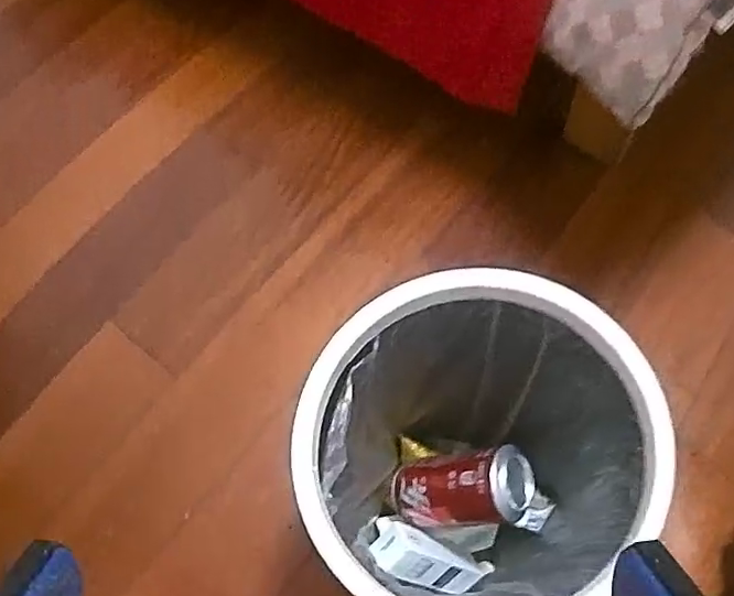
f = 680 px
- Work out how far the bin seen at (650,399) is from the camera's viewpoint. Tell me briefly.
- About 42 centimetres.
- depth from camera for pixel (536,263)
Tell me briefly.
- 80 centimetres, roughly.
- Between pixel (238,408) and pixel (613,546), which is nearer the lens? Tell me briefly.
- Pretty sure it's pixel (613,546).
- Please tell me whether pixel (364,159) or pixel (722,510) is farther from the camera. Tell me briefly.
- Pixel (364,159) is deeper.
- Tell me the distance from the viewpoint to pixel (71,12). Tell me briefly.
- I'd estimate 107 centimetres.
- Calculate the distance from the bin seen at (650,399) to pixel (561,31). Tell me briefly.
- Around 42 centimetres, point to point.
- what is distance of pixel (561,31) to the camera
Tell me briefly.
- Roughly 66 centimetres.
